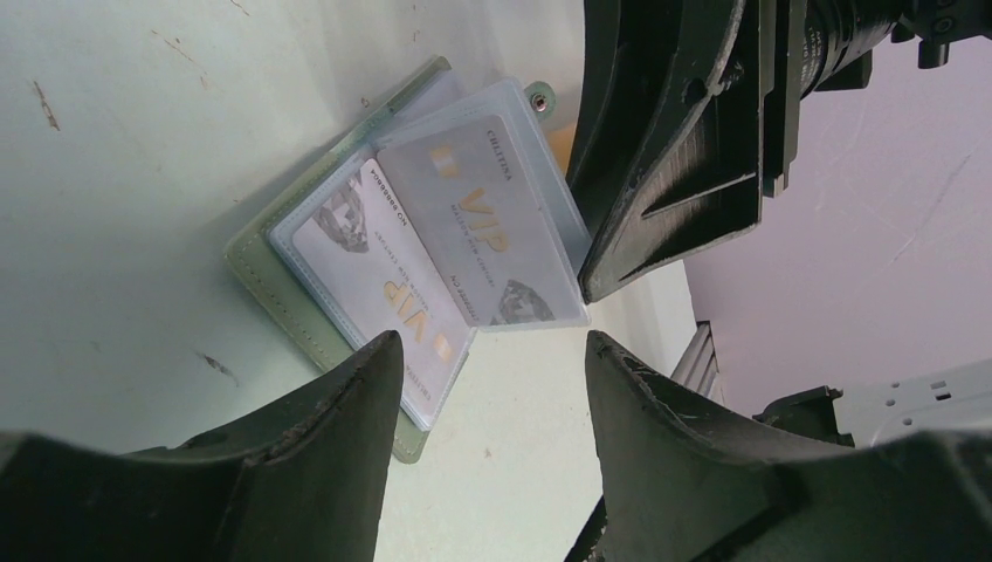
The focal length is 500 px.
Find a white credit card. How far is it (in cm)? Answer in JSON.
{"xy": [356, 242], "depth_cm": 17.1}
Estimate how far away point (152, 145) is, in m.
0.131
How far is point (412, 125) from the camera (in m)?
0.176
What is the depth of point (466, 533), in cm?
21.2
